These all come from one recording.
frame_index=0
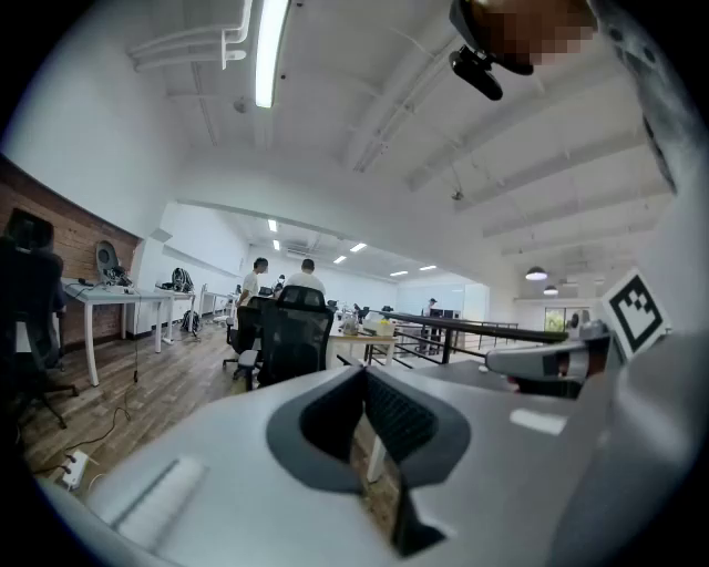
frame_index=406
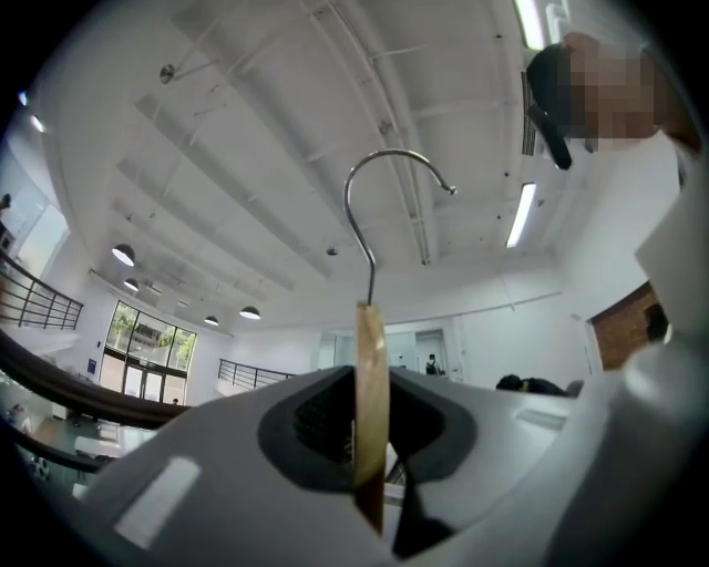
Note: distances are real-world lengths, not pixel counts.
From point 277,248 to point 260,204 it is 114 centimetres.
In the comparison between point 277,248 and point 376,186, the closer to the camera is point 376,186.
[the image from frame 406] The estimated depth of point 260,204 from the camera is 264 centimetres.
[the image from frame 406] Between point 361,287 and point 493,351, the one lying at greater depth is point 361,287.
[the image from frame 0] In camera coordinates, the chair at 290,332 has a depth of 109 centimetres.
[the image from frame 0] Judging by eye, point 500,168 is 213 centimetres from the camera.
